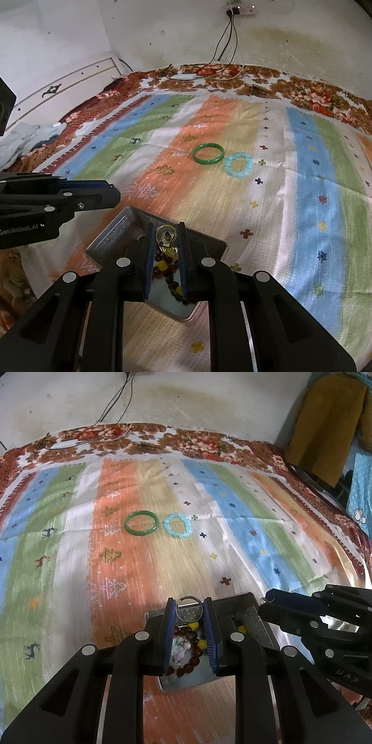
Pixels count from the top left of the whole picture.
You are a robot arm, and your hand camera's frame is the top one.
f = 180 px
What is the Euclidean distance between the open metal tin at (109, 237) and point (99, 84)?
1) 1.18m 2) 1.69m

1

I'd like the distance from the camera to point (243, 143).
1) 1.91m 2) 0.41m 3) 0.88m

2

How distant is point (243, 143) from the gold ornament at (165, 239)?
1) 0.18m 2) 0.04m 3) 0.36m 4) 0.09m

3

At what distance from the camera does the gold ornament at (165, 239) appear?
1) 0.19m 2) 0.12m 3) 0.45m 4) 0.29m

2

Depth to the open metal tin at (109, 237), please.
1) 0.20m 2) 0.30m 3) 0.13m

1

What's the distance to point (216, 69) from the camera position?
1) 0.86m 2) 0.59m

1

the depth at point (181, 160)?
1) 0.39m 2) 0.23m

1

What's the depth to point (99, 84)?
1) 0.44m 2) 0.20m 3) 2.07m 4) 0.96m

4

